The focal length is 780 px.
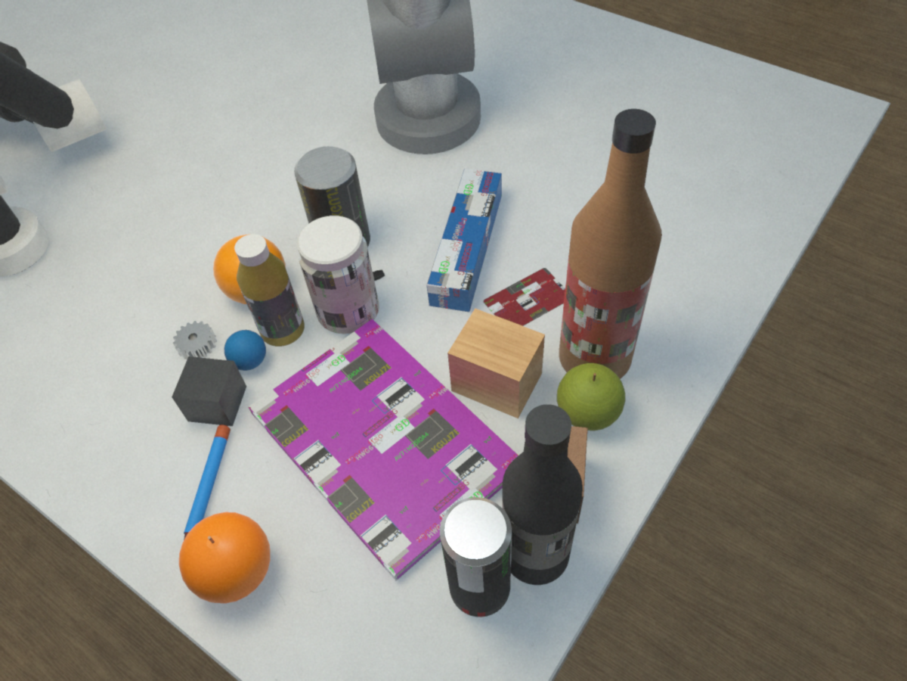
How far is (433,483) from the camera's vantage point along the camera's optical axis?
720 mm

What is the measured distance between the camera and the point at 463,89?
1.024 metres

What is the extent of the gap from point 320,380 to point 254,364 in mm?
72

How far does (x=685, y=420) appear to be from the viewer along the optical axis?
0.761 meters

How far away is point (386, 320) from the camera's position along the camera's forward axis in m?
0.852

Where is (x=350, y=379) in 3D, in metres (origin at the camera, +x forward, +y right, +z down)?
(0.793, -0.106, 0.040)

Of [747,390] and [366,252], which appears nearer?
[366,252]

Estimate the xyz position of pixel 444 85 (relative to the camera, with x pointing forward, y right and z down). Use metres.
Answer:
(0.962, -0.012, -0.316)

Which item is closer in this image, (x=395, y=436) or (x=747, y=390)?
(x=395, y=436)

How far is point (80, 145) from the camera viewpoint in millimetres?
1052

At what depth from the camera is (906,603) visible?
1.511 meters

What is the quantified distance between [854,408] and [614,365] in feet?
4.139

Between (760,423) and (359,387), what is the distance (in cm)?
125.8

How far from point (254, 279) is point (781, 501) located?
4.334 feet

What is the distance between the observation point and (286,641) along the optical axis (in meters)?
0.658

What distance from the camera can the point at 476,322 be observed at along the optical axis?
75.7 centimetres

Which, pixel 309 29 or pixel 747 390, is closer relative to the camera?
pixel 309 29
